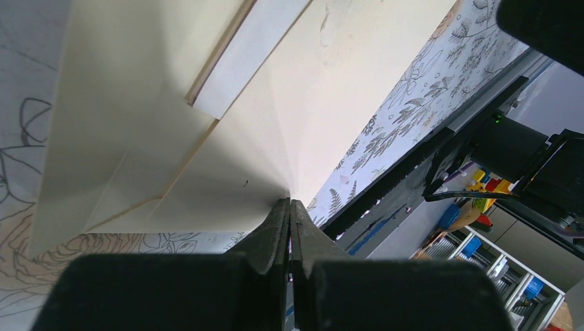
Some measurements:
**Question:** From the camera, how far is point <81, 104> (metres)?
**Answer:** 0.065m.

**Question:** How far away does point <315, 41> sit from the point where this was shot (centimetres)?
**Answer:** 9.9cm.

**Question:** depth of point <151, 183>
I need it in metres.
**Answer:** 0.090m.

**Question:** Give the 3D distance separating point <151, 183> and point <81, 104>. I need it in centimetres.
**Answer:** 3.1cm.

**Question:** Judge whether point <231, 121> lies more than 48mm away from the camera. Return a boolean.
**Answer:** True

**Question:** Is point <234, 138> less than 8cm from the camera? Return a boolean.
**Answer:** False

